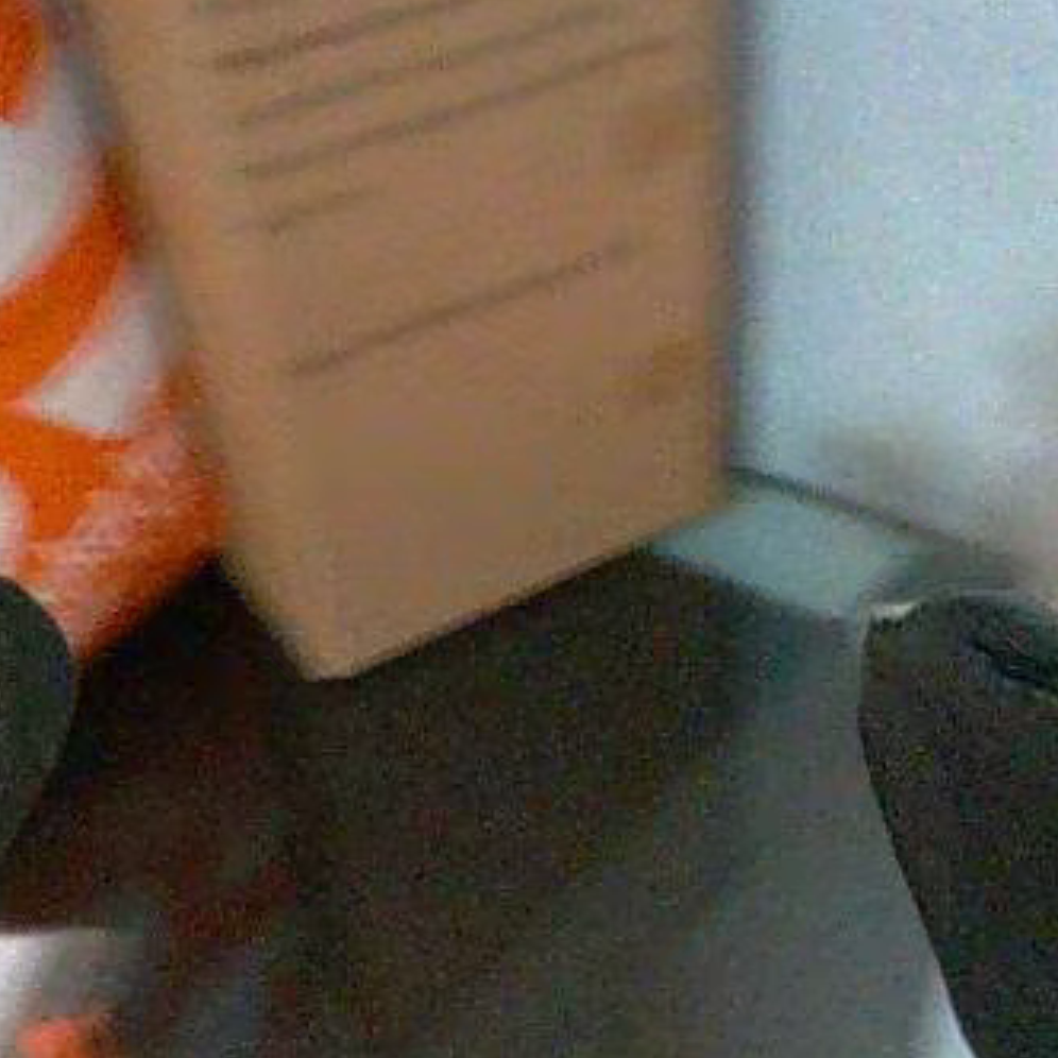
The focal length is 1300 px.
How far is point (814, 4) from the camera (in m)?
0.423
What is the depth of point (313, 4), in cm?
32.3
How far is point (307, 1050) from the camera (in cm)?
34.6
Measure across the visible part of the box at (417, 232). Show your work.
Real span ≈ 18.4 cm
Edge pixels: (154, 232), (724, 232)
Span in the image = 724 - 154 = 570 px
